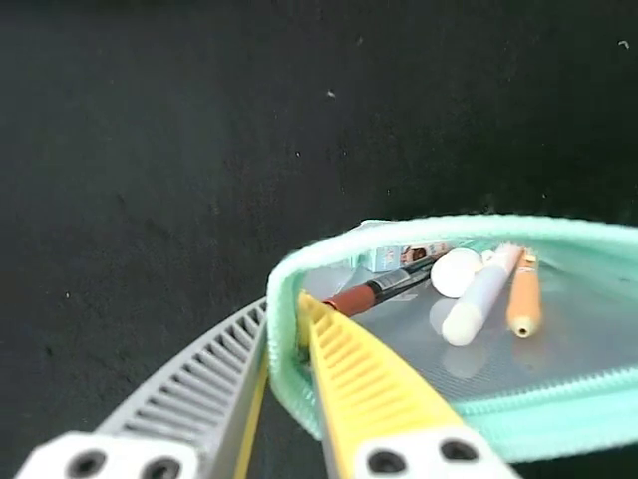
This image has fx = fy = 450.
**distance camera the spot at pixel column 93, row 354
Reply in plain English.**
In this image, the depth of the spot at pixel column 93, row 354 is roughly 32.8 cm.

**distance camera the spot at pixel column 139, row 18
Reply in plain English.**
In this image, the depth of the spot at pixel column 139, row 18 is roughly 37.9 cm.

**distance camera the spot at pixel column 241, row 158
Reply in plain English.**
In this image, the depth of the spot at pixel column 241, row 158 is roughly 34.5 cm.

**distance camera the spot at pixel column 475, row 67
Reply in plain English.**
In this image, the depth of the spot at pixel column 475, row 67 is roughly 34.7 cm.

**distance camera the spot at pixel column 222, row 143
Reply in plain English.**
In this image, the depth of the spot at pixel column 222, row 143 is roughly 34.9 cm.

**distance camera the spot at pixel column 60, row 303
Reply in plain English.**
In this image, the depth of the spot at pixel column 60, row 303 is roughly 33.7 cm.

